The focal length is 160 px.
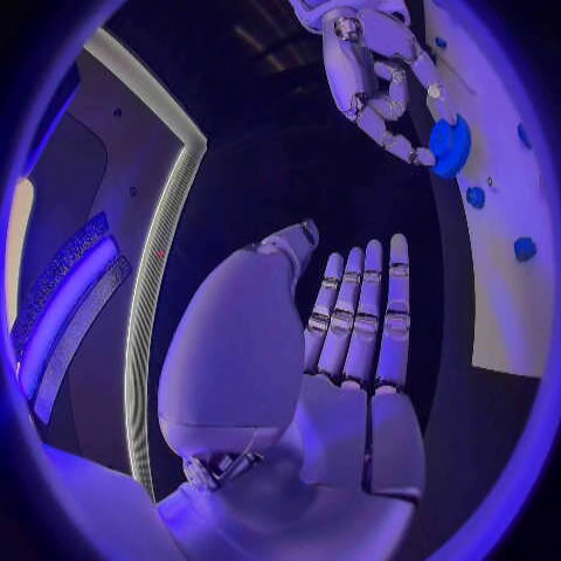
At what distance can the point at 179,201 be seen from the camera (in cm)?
124.1

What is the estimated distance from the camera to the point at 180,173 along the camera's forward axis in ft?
4.088

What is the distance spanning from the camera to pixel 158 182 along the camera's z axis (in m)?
1.112

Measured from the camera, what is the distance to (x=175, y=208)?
1.218 meters

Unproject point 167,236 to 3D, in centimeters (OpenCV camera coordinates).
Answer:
(-102.2, -31.1, 116.5)

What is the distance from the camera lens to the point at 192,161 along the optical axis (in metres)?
1.324

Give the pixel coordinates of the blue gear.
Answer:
(448, 146)

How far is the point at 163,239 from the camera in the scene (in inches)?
44.84

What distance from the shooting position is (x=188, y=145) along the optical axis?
4.307ft

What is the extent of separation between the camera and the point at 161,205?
1.134 m
